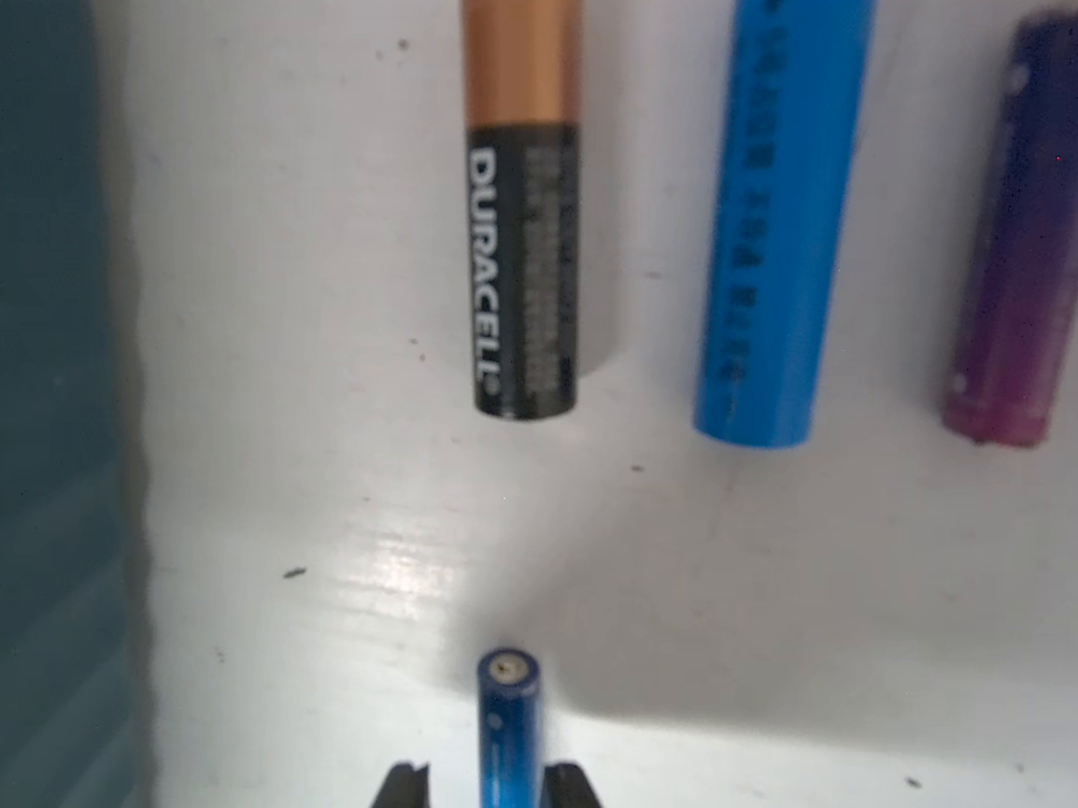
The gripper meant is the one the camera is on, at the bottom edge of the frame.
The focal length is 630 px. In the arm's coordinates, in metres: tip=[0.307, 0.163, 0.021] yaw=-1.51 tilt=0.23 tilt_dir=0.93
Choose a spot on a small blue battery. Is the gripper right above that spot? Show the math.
Small blue battery: pixel (507, 778)
Spot straight below the gripper: (472, 800)
Error right in the picture ≈ 0.005 m
Error up in the picture ≈ 0.005 m
Picture right, in the arm's axes = (cos(yaw), sin(yaw)) = (cos(-1.51), sin(-1.51)) = (0.061, -0.998)
Picture up, in the arm's axes = (-sin(yaw), cos(yaw)) = (0.998, 0.061)
Move = error right * picture right + error up * picture up = 0.005 * (0.061, -0.998) + 0.005 * (0.998, 0.061) = (0.005, -0.005) m
New position = tip + move = (0.307, 0.163) + (0.005, -0.005) = (0.312, 0.158) m
Length of the move = sqrt(0.005^2 + (-0.005)^2) = 0.007 m
Lined up (within 0.02 m)? 0.007 < 0.02, so yes
